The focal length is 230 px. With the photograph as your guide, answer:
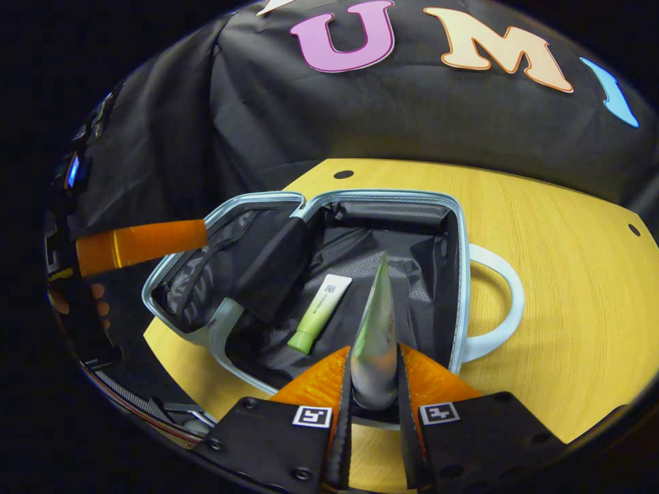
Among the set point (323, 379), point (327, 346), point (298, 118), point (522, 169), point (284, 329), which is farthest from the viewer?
point (298, 118)

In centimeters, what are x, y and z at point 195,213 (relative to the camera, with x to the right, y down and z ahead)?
(-52.4, -14.4, 72.8)

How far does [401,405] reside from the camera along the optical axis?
67 mm

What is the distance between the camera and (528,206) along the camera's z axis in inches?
12.63

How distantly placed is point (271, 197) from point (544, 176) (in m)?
0.71

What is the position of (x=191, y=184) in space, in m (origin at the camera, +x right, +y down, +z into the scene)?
(-0.494, -0.240, 0.625)

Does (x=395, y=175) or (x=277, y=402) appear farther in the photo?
(x=395, y=175)

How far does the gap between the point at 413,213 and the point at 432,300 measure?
0.15m

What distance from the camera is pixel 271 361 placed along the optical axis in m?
0.25

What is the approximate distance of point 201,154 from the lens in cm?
63.1

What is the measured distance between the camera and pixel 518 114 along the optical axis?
11.28 inches

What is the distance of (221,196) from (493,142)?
0.93 metres

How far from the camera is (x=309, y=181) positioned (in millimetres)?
596

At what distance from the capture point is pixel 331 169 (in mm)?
608

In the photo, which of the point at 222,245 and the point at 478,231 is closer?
the point at 478,231

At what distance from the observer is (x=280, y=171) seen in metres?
0.76

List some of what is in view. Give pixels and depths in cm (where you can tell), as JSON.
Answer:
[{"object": "larger silvery-green tube", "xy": [375, 336], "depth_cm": 9.9}, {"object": "yellow wooden table", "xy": [585, 288]}]

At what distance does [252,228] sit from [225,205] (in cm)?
9.6
